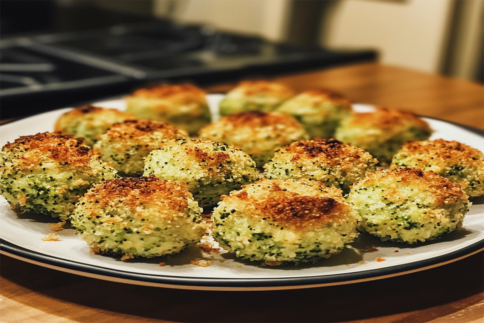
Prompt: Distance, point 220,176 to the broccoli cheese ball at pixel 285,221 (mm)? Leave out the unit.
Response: 54

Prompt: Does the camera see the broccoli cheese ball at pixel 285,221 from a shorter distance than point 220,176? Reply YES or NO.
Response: YES

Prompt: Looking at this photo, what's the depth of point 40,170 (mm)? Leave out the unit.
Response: 331

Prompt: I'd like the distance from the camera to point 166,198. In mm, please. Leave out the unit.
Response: 309

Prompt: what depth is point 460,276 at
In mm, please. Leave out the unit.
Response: 308

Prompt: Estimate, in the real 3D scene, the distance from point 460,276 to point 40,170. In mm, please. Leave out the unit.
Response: 151

